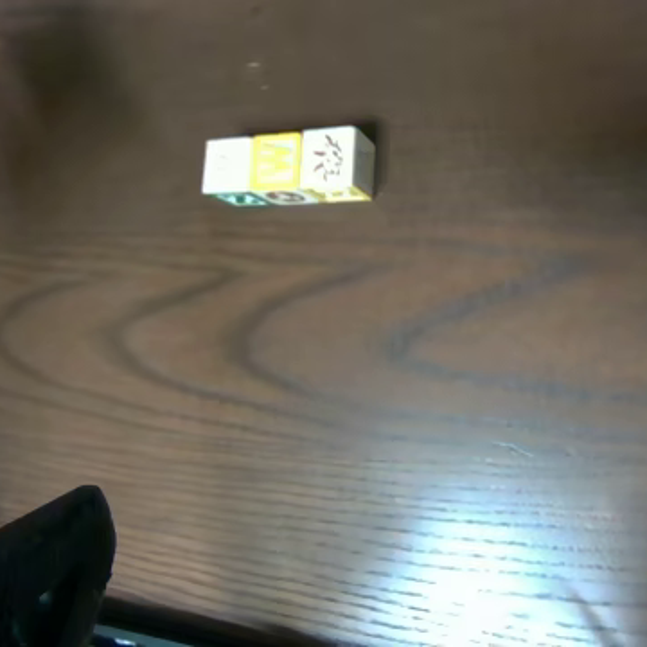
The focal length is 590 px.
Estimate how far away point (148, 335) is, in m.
0.362
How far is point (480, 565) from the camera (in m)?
0.282
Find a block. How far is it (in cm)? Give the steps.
Position in the image: (340, 153)
Edge pixels: (302, 164), (374, 164)
Size in pixels = 374 − 302 = 72 px
True size ≈ 3.8 cm
Depth = focal length × true size ÷ size in pixels = 590 × 3.8 ÷ 72 = 31.1 cm
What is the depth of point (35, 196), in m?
0.405
